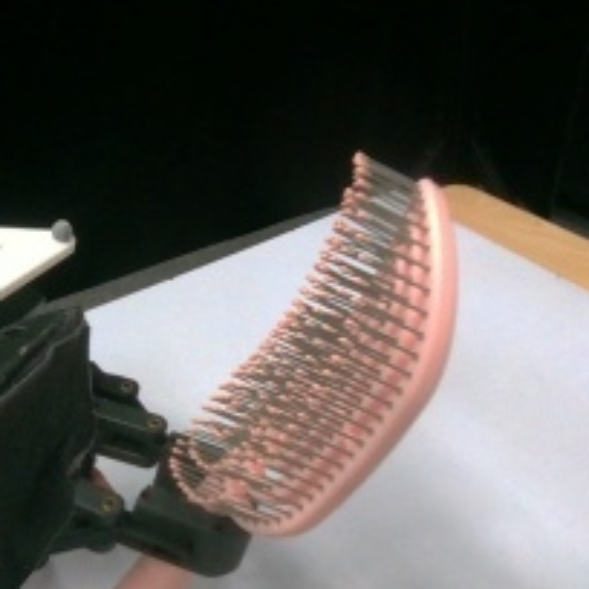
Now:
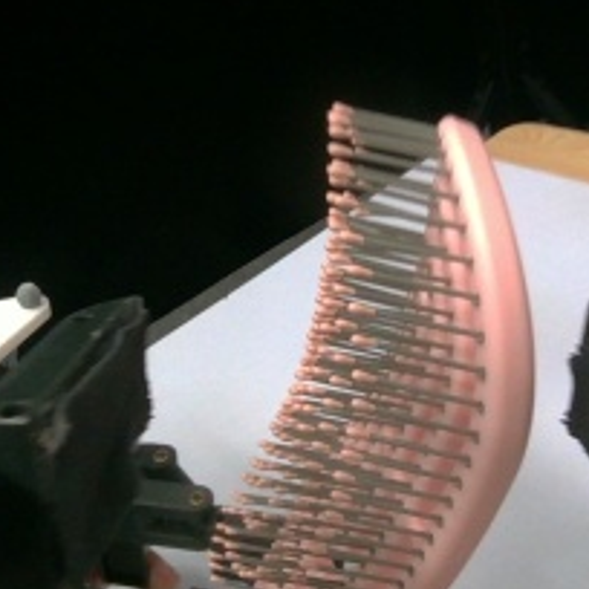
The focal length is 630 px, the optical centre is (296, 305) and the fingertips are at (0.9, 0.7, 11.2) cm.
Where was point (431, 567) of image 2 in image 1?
[333, 488]
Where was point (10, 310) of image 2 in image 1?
[45, 239]
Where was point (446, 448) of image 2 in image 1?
[368, 408]
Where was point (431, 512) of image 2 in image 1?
[347, 448]
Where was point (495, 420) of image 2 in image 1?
[406, 399]
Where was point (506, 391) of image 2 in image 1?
[419, 386]
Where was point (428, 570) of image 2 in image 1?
[331, 490]
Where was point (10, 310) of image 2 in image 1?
[45, 239]
